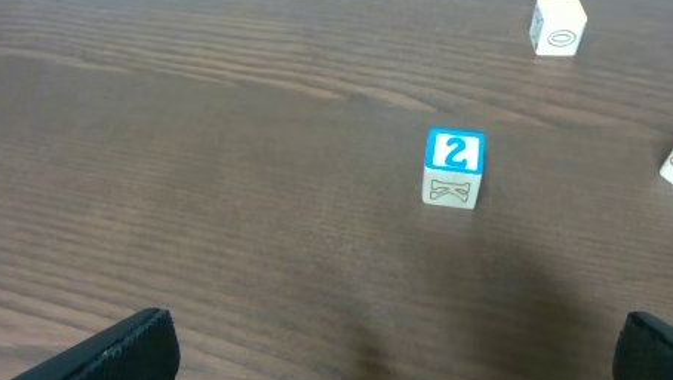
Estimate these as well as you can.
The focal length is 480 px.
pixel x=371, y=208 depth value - 26.5 cm
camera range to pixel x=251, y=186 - 28.2 cm
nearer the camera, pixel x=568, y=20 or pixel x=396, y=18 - pixel x=568, y=20
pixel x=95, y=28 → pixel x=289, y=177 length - 23.2 cm
